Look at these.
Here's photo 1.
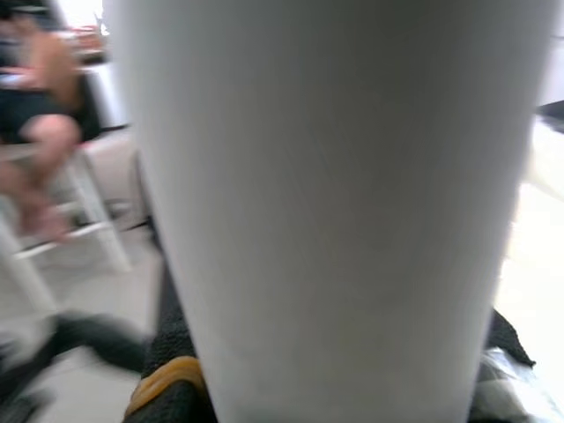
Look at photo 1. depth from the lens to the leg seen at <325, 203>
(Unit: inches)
1.6
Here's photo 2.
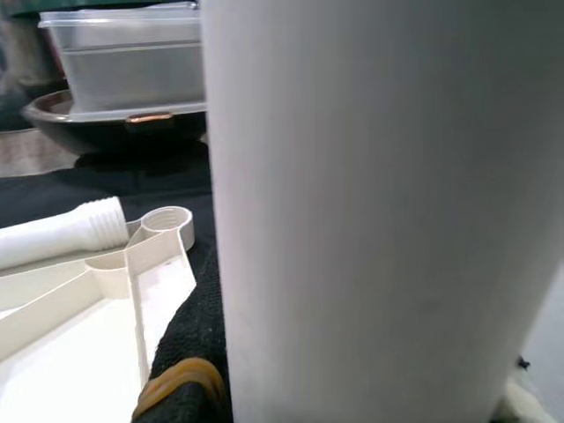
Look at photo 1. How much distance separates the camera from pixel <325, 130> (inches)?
1.5
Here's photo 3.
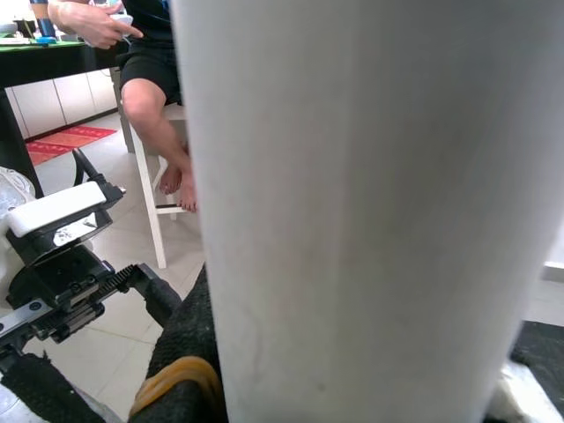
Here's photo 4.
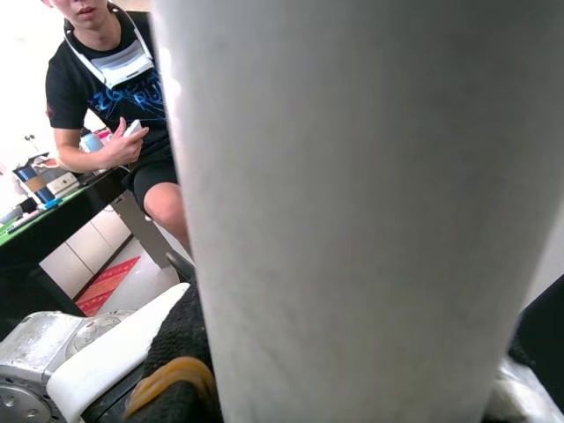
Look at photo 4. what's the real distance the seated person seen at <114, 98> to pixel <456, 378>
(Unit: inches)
44.5
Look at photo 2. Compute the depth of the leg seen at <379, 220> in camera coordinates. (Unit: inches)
1.9
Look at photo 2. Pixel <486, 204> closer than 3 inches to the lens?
Yes
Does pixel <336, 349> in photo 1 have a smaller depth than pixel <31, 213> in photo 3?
Yes
